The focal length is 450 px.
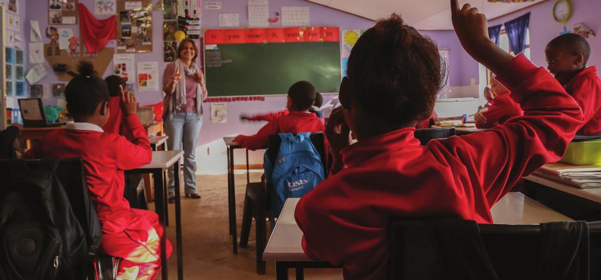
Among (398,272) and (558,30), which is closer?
(398,272)

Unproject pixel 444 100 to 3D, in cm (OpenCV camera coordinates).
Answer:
(206, -56, 648)

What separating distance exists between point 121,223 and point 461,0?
448 cm

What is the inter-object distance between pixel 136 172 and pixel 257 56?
4.36 meters

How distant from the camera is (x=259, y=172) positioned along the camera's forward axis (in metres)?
6.38

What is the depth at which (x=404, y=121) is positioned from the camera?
0.76 meters

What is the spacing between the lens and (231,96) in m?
6.45

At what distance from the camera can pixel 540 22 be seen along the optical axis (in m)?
5.20

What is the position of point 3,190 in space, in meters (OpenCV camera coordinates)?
(-0.96, 0.16, 1.47)

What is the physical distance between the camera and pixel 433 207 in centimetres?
68

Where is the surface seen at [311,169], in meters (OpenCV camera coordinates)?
(0.06, 0.16, 2.48)

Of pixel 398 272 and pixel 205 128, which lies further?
pixel 205 128

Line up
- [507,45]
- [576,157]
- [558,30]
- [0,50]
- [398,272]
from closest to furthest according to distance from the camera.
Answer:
[398,272] → [576,157] → [0,50] → [558,30] → [507,45]

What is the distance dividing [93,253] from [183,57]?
9.83 feet

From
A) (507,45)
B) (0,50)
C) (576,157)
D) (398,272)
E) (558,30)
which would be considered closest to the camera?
(398,272)

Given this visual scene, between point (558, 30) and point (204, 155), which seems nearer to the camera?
point (558, 30)

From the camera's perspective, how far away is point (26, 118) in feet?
14.2

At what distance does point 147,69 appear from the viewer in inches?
249

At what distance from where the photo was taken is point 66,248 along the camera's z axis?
149 centimetres

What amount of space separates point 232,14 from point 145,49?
4.26 feet

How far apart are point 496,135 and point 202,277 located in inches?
85.9

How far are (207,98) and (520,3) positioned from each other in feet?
13.8

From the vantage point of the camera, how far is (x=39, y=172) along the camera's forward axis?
143 cm
